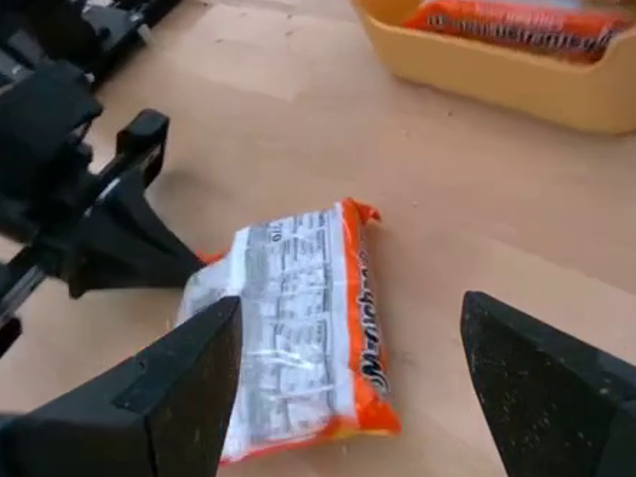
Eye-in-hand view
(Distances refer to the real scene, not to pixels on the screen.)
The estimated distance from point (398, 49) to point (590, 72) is 114 millimeters.
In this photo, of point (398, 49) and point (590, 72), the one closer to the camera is point (590, 72).
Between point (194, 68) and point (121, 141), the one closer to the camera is point (121, 141).
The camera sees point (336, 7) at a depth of 405 millimeters.
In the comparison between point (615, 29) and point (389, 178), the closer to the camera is point (615, 29).
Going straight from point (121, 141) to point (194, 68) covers 155 millimeters.
